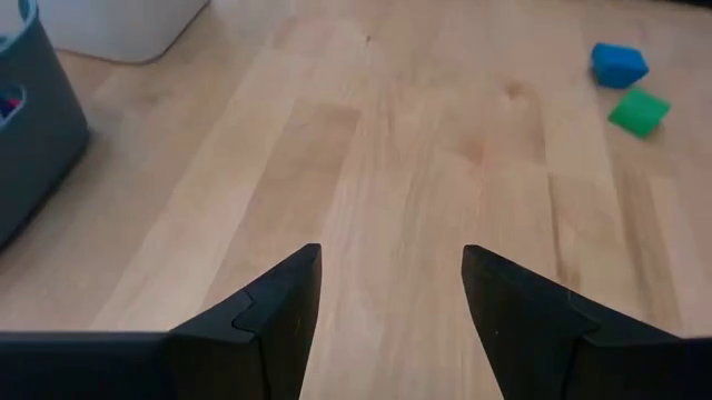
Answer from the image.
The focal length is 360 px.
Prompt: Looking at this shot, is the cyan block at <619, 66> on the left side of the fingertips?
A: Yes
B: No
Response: B

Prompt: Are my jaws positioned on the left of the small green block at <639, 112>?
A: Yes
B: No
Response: A

